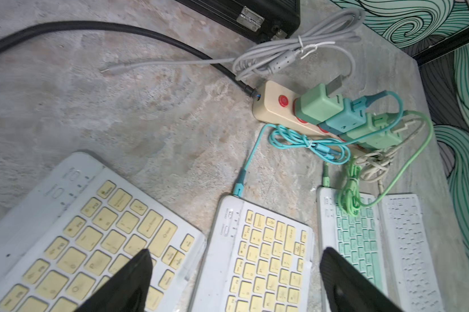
How far off are the gripper fingertips from the keyboard seen at [254, 274] in inches? No need to be exact. Leave out the unit. 6
